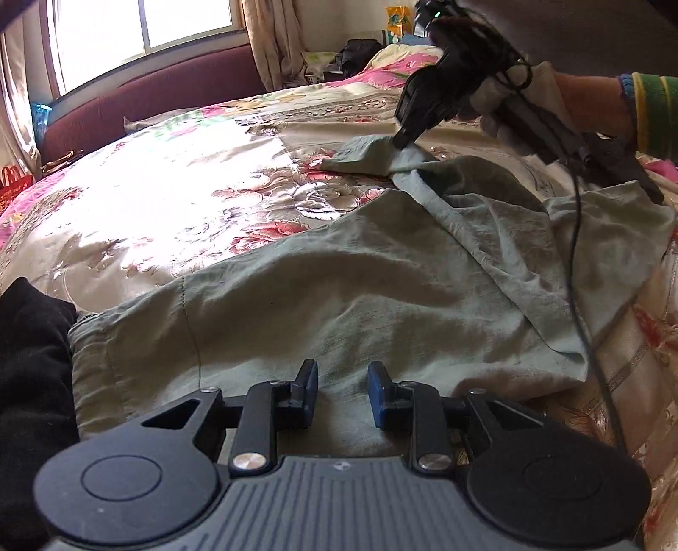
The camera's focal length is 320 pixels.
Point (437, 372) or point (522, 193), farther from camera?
point (522, 193)
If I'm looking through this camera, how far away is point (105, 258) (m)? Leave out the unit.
0.284
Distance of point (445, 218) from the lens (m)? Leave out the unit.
0.256
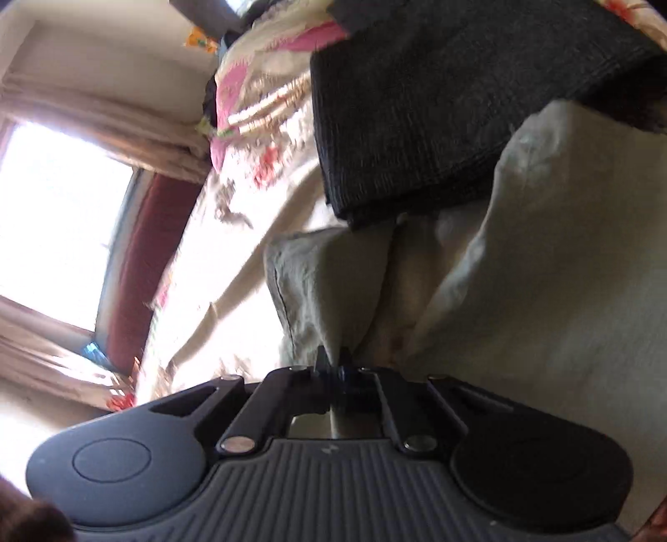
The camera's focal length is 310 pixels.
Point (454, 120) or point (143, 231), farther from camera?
point (143, 231)
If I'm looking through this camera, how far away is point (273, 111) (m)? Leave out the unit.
0.462
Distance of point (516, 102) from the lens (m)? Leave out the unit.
0.100
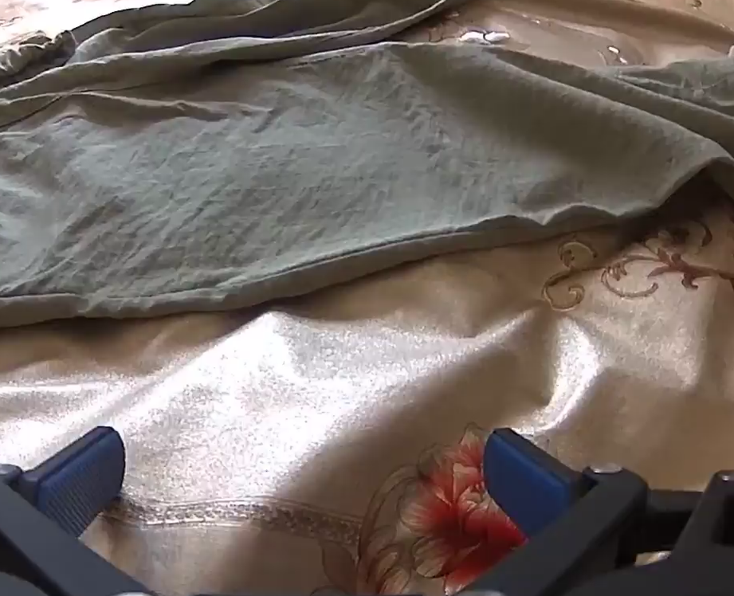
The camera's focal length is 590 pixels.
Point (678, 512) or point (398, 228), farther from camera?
point (398, 228)
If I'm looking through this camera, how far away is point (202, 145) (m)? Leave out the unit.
0.299
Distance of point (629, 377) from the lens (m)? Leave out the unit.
0.192
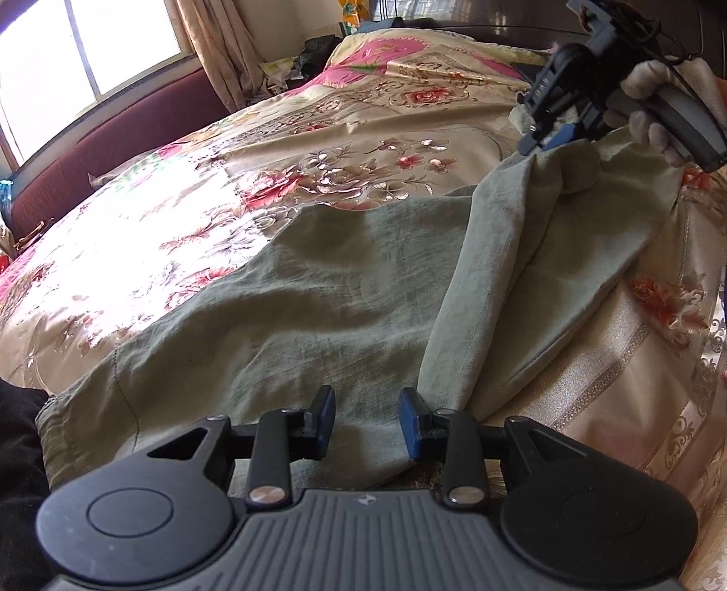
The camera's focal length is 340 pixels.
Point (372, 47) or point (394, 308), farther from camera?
point (372, 47)
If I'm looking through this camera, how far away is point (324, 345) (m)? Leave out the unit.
0.192
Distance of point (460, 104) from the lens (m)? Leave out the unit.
0.563
